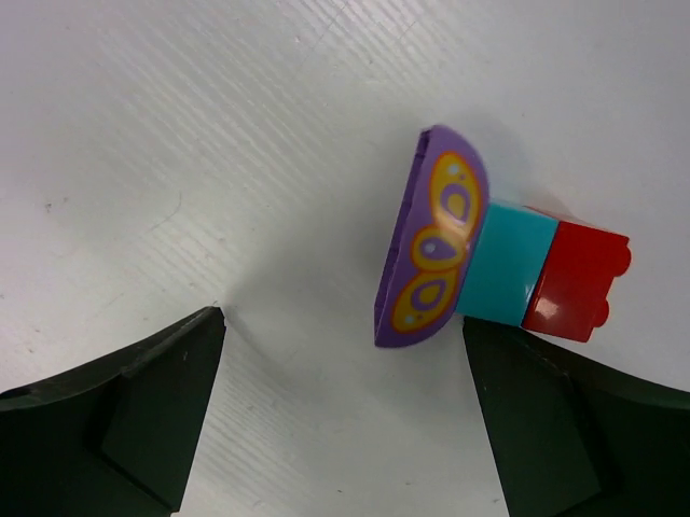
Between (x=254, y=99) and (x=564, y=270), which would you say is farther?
(x=254, y=99)

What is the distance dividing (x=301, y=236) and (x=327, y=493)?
10.8cm

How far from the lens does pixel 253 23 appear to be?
0.429ft

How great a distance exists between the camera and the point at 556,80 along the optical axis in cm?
12.9

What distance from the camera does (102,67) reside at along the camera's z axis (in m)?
0.14

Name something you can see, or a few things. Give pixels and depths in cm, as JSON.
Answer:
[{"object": "light blue brick", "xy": [507, 276], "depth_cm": 11.4}, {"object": "purple half-round brick", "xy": [431, 253], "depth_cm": 11.1}, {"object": "red brick", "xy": [577, 285], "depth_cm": 11.4}]

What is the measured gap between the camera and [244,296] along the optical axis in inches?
6.06

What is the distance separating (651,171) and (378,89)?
90 mm

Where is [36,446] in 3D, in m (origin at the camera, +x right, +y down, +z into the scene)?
(-0.045, 0.028, 0.061)

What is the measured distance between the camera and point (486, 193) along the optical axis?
111 millimetres

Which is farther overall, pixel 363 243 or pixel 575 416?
pixel 363 243

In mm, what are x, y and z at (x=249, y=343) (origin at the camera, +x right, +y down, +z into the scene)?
(-34, 32, 158)

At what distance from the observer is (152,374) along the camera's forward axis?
0.319 feet

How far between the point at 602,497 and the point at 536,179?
0.10 meters

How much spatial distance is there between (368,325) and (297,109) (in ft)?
0.26

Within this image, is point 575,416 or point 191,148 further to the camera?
point 191,148

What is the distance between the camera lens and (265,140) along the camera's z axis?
14.0 cm

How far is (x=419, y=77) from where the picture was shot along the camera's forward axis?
0.431ft
